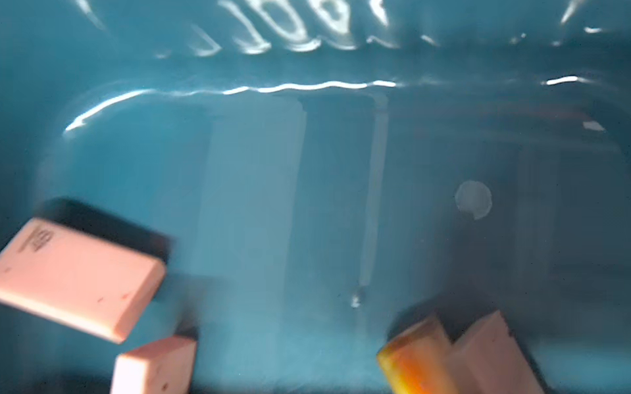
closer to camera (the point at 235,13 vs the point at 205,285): The point at 235,13.
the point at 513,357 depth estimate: 12.2cm.
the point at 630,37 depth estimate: 10.5cm.
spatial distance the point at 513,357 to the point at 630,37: 9.2cm.
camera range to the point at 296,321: 15.3cm.
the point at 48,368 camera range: 17.4cm.
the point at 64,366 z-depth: 17.5cm.
